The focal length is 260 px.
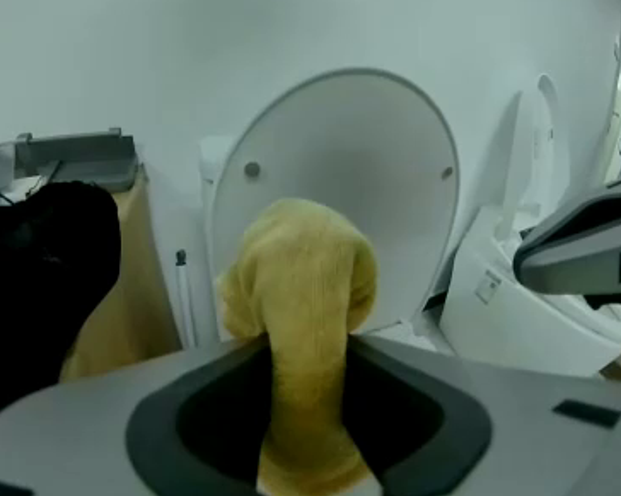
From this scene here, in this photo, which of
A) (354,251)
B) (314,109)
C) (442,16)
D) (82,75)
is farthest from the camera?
(442,16)

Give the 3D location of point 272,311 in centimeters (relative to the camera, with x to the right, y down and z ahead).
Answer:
(-1.4, 2.4, 9.5)

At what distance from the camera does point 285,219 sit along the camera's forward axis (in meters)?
0.11

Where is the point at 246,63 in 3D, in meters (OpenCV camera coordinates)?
(-0.103, -0.295, 0.342)

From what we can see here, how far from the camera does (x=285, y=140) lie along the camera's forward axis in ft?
0.72

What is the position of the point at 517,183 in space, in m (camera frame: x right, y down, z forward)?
(0.586, -0.163, 0.601)

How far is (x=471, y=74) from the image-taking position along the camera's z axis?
1.701 ft

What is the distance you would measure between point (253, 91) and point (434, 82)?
0.42m

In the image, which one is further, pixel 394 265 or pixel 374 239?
pixel 394 265

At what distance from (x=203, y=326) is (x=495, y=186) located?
1034 millimetres

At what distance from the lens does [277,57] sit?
1.157 feet

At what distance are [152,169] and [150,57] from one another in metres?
0.18

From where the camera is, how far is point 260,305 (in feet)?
0.33

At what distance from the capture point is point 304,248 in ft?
0.32

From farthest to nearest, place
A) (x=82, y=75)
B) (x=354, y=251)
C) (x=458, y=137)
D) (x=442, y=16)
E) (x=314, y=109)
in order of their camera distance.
(x=458, y=137) → (x=442, y=16) → (x=82, y=75) → (x=314, y=109) → (x=354, y=251)

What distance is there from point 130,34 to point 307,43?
0.29 metres

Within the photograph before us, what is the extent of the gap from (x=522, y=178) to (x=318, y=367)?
2.643 feet

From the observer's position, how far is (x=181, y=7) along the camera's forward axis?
0.26m

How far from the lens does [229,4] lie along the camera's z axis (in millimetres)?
277

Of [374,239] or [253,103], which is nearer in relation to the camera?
[374,239]

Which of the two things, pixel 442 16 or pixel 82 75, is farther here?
pixel 442 16

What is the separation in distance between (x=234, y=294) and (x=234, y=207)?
136 mm

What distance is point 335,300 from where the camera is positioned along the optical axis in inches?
3.72
